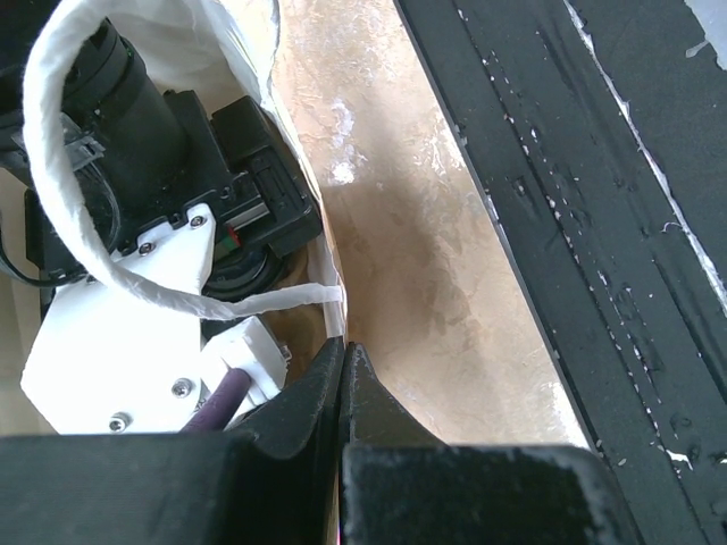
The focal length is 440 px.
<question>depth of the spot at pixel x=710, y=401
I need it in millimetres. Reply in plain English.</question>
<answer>Measured from the camera, the spot at pixel x=710, y=401 is 253 mm away.</answer>
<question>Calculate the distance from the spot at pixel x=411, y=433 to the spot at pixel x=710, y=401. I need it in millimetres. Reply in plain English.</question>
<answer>The Euclidean distance from the spot at pixel x=411, y=433 to the spot at pixel x=710, y=401 measures 263 mm.</answer>
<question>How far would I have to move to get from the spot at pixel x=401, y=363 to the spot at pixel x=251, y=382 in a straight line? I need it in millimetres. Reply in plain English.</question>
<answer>The distance from the spot at pixel x=401, y=363 to the spot at pixel x=251, y=382 is 250 mm.</answer>
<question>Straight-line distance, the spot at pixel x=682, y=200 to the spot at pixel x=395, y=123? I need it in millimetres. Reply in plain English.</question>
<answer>Taking depth into account, the spot at pixel x=682, y=200 and the spot at pixel x=395, y=123 are 206 mm apart.</answer>
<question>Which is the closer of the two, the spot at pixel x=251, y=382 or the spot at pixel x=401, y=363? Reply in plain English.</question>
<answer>Of the two, the spot at pixel x=251, y=382 and the spot at pixel x=401, y=363, the one nearest the camera is the spot at pixel x=251, y=382.</answer>
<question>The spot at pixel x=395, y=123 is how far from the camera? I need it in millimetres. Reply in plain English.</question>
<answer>The spot at pixel x=395, y=123 lies at roughly 356 mm from the camera.</answer>
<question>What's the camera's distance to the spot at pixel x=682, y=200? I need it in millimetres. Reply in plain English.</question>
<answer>Along the camera's viewing axis, the spot at pixel x=682, y=200 is 252 mm out.</answer>
